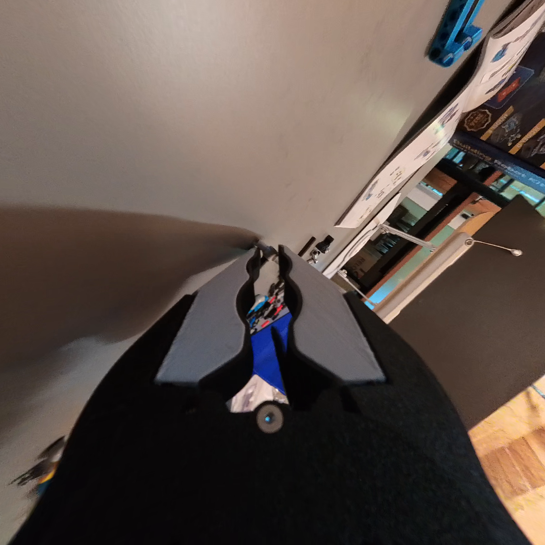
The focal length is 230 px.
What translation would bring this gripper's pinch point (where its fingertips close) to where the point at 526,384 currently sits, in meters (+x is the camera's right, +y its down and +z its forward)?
(0.461, 0.218, 0.262)

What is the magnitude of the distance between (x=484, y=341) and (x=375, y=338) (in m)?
0.477

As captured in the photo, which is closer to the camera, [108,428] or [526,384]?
[108,428]

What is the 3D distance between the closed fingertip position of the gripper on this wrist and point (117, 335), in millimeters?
97

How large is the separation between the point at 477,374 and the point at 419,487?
0.526 metres

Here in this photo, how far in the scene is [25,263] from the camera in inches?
2.36

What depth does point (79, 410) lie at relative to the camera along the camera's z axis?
138 mm

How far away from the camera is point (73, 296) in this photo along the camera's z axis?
0.078 metres

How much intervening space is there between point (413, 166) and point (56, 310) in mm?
365

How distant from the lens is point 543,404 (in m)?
2.789

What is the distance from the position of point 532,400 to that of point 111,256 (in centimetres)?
457.4

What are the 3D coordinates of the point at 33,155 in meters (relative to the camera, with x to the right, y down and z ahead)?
(-0.049, -0.024, 0.047)

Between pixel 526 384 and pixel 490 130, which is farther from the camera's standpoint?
pixel 526 384

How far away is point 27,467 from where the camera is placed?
0.141m

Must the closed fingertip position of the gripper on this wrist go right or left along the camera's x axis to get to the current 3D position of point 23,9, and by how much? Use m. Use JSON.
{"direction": "left", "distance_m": 0.037}

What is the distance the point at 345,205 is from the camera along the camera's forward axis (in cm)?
23.9

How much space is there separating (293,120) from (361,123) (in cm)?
6.8

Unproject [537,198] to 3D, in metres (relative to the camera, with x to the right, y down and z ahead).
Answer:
(3.924, -1.101, 3.390)

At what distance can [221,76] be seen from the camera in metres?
0.062

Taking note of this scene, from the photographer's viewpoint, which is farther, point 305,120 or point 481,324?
point 481,324

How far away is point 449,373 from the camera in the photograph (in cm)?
41.4

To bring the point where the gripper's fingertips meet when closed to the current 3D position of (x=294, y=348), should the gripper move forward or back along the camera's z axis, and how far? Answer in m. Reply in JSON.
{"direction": "back", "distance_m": 0.081}

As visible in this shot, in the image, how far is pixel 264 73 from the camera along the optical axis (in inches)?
2.77

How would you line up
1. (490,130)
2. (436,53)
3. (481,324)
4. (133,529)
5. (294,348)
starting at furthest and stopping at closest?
1. (481,324)
2. (490,130)
3. (436,53)
4. (294,348)
5. (133,529)

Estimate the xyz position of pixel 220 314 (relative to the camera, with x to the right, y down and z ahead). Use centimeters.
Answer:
(-1.9, 1.6, 8.5)

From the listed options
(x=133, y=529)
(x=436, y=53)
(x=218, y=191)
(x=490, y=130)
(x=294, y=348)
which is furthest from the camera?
(x=490, y=130)

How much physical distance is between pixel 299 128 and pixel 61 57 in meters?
0.081
